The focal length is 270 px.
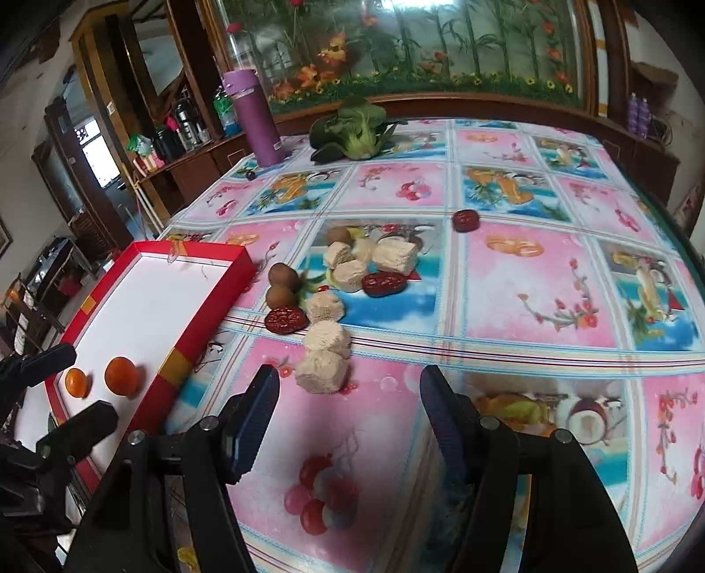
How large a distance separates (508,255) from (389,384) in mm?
145

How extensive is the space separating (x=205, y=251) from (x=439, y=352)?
0.249m

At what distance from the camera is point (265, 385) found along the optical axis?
0.331 feet

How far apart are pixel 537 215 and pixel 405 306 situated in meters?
0.183

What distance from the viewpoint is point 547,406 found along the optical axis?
0.115m

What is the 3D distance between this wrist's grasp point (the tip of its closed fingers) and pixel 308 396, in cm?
4.4

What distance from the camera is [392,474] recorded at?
116 millimetres

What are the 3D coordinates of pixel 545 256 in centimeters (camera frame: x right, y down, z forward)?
(16.6, -3.5, 18.5)

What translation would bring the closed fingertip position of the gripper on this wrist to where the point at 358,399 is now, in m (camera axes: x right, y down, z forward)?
(0.004, 0.022, 0.020)

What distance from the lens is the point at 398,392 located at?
5.77 inches

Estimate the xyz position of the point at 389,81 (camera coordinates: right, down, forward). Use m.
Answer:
(0.185, -1.009, 0.960)

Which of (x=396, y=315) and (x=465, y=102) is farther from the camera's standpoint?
(x=465, y=102)

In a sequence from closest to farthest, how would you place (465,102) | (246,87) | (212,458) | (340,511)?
(212,458) → (340,511) → (246,87) → (465,102)

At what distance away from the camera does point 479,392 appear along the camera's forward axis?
134 mm

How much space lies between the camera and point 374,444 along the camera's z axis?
0.129 m

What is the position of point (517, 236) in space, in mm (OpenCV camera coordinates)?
(151, -56, 208)

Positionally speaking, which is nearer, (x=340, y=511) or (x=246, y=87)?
(x=340, y=511)

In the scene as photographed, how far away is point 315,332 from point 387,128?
1.215 feet

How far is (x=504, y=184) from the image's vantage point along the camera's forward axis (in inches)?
10.59

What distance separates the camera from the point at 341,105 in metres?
0.328

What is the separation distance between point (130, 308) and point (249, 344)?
205 mm

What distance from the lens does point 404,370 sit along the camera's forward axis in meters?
0.155

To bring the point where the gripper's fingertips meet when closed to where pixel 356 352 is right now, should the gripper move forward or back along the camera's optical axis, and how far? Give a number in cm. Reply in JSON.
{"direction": "forward", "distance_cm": 4.2}

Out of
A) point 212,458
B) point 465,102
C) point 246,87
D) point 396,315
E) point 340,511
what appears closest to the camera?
point 212,458

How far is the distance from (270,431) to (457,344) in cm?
12.6

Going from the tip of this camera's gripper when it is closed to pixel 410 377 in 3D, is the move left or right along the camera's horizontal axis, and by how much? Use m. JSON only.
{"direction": "right", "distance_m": 0.034}
